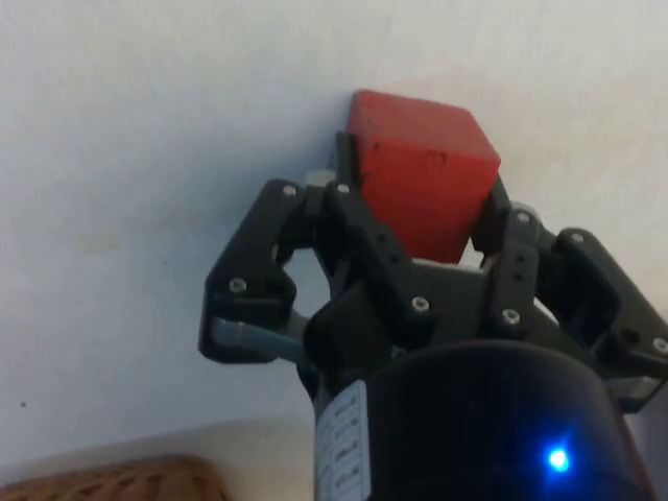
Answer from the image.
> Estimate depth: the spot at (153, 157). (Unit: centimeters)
That's 26.7 cm.
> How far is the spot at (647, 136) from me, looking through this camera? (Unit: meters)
Roughly 0.283 m from the viewpoint.
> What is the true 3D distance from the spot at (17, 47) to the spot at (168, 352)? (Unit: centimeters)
Approximately 15.9 cm.
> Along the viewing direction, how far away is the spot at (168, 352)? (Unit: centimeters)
I'd say 32.9 cm.
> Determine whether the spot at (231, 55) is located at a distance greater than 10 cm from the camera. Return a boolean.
true
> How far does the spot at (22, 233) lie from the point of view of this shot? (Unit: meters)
The spot at (22, 233) sits about 0.282 m away.
